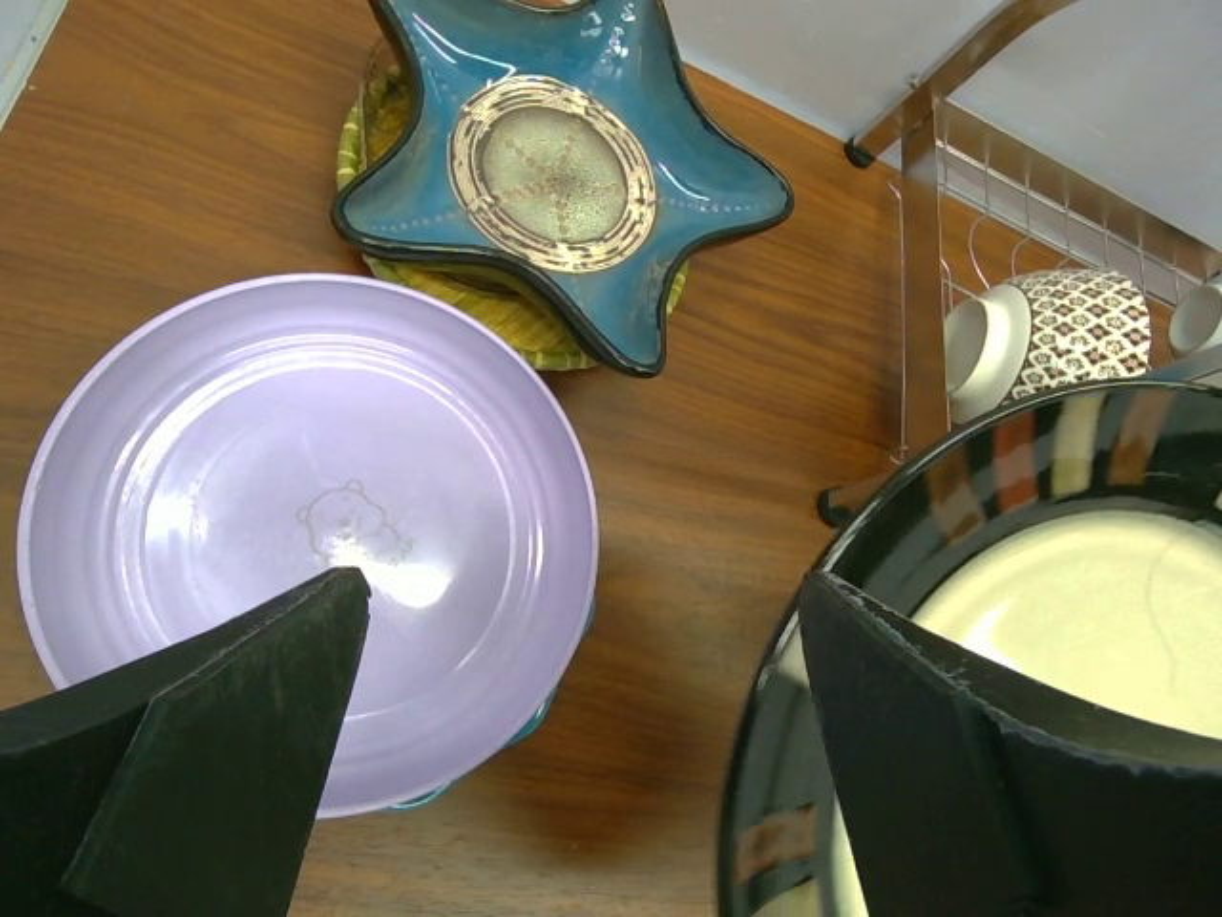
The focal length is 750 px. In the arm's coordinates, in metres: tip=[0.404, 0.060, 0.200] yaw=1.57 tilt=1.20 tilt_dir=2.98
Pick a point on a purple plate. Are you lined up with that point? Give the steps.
Purple plate: pixel (291, 428)
Where the gripper would land, going straight down: (434, 650)
Error right in the image ~ -0.063 m
Error up in the image ~ 0.081 m
Image right, in the arm's axes = (cos(yaw), sin(yaw)) = (cos(1.57), sin(1.57)) = (0.001, 1.000)
Image up, in the arm's axes = (-sin(yaw), cos(yaw)) = (-1.000, 0.001)
Move = error right * image right + error up * image up = -0.063 * (0.001, 1.000) + 0.081 * (-1.000, 0.001) = (-0.081, -0.063) m
Goal = tip + move = (0.404, 0.060) + (-0.081, -0.063) = (0.323, -0.003) m
Length of the move = sqrt((-0.081)**2 + (-0.063)**2) = 0.103 m
Lined up (within 0.02 m)? 0.103 >= 0.02, so no
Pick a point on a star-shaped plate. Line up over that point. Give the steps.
Star-shaped plate: pixel (562, 161)
Where the gripper would land, going straight down: (434, 650)
Error right in the image ~ 0.040 m
Error up in the image ~ 0.230 m
Image right, in the arm's axes = (cos(yaw), sin(yaw)) = (cos(1.57), sin(1.57)) = (0.001, 1.000)
Image up, in the arm's axes = (-sin(yaw), cos(yaw)) = (-1.000, 0.001)
Move = error right * image right + error up * image up = 0.040 * (0.001, 1.000) + 0.230 * (-1.000, 0.001) = (-0.230, 0.040) m
Goal = tip + move = (0.404, 0.060) + (-0.230, 0.040) = (0.174, 0.100) m
Length of the move = sqrt((-0.230)**2 + 0.040**2) = 0.233 m
Already lined up (within 0.02 m)? 0.233 >= 0.02, so no
